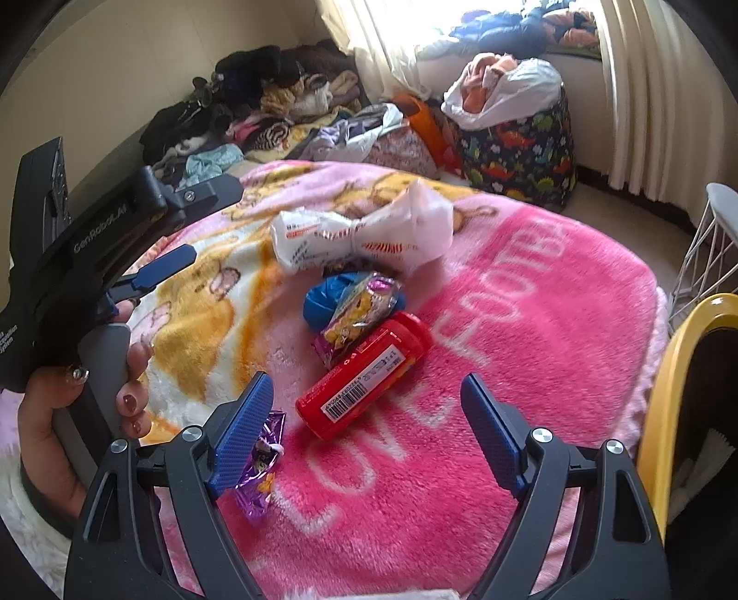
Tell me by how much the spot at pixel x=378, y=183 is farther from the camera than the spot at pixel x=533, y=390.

21.2 cm

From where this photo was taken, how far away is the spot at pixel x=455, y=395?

15.8 cm

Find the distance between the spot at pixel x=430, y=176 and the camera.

131.9 cm

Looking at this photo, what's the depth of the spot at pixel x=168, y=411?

21.8 cm

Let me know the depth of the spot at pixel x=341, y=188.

37.8 cm

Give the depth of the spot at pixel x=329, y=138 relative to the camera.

115.7 cm

